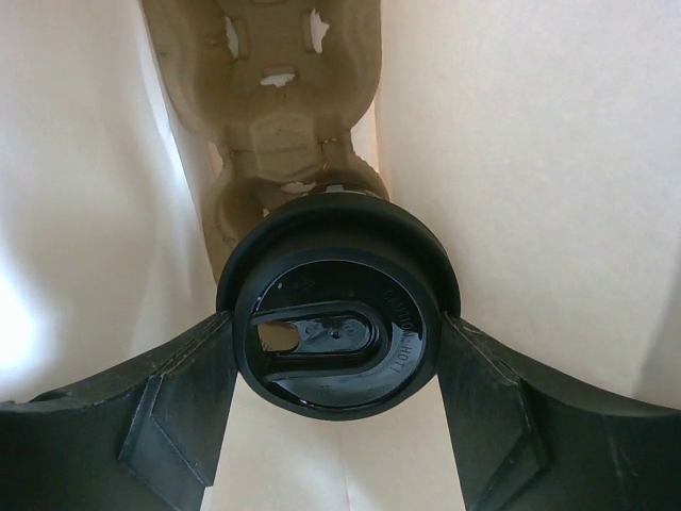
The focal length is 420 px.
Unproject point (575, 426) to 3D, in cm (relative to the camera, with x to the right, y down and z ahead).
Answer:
(3.6, 2.6, 6.3)

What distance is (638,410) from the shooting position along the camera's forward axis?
2.51 inches

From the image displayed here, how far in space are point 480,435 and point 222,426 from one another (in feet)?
0.265

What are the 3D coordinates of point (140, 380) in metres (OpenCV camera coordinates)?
(-0.040, 0.026, 0.085)

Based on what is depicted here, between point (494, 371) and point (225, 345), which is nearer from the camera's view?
point (494, 371)

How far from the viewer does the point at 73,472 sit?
0.198ft

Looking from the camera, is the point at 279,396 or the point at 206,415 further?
the point at 279,396

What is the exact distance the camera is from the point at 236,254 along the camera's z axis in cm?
13.8

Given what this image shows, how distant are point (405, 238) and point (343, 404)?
0.062 m

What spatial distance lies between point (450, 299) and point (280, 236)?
0.061 m

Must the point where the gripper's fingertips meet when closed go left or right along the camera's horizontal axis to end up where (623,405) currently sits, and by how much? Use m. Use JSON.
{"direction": "right", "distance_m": 0.050}

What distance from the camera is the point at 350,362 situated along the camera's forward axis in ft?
0.460

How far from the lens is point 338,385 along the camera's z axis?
0.144 m

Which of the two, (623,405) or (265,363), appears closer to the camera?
(623,405)

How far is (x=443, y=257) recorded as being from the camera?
0.139 metres

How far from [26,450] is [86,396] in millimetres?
24

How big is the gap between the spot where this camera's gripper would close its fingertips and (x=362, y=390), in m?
0.031

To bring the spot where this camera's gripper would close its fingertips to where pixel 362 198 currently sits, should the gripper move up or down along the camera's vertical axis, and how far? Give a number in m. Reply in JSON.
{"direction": "up", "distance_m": 0.037}

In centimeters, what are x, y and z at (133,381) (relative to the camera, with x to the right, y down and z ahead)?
(-4.1, 2.6, 8.4)

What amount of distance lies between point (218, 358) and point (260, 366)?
0.017 metres

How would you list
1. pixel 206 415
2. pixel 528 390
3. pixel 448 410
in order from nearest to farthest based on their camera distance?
1. pixel 528 390
2. pixel 206 415
3. pixel 448 410

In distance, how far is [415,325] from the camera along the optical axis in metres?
0.134

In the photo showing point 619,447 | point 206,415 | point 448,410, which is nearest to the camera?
point 619,447

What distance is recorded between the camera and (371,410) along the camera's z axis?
0.147m

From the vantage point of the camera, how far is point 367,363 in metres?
0.139

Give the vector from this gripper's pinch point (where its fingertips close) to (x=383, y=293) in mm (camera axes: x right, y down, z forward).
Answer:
(17, -7, -18)

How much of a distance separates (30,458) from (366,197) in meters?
0.107
